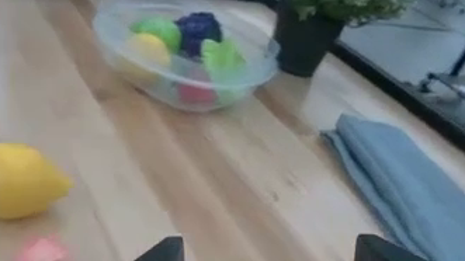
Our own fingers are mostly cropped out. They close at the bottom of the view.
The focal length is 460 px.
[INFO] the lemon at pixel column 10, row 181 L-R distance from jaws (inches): 5 left
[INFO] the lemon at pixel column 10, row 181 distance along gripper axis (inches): 5
